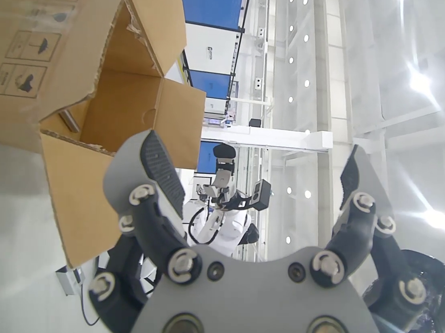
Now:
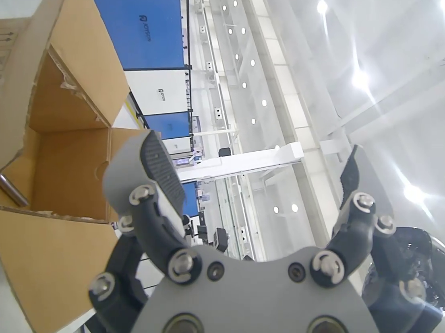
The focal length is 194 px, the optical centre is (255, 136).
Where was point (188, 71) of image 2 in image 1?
[240, 34]
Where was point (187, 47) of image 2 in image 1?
[244, 8]
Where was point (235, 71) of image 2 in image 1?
[286, 43]
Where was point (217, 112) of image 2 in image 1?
[257, 82]
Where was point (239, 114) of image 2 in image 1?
[278, 89]
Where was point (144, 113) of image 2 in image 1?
[190, 67]
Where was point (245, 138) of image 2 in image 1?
[277, 115]
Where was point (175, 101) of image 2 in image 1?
[220, 62]
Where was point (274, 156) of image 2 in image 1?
[301, 139]
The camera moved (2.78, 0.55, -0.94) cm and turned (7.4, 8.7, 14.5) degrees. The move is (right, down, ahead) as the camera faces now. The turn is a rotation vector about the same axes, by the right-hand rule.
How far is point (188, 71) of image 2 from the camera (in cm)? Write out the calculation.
In image 1: (240, 34)
Lens distortion: small
Corrected for the turn = (240, 34) rotated by (-7.4, -8.7, -14.5) degrees = (190, 72)
Disparity in x = 190 − 188 = 2 px, too small to triangulate
Depth by eye ≈ 321.2 cm
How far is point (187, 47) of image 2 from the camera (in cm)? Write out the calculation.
In image 1: (244, 8)
Lens distortion: small
Corrected for the turn = (244, 8) rotated by (-7.4, -8.7, -14.5) degrees = (188, 48)
Disparity in x = 188 − 187 = 1 px, too small to triangulate
Depth by eye ≈ 277.1 cm
